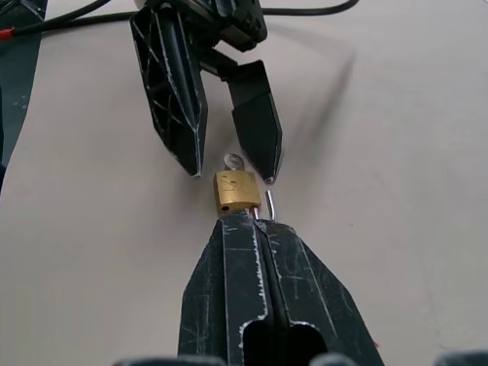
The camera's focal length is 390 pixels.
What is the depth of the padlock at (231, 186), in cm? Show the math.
Actual size ≈ 2.4 cm
Edges: (214, 186), (259, 186)
Size in pixels = 259 - 214 = 45 px
Distance = focal length · actual size / size in pixels = 390 · 2.4 / 45 = 20.8 cm
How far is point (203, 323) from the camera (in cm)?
6.1
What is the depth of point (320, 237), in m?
0.195
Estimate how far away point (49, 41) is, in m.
0.287
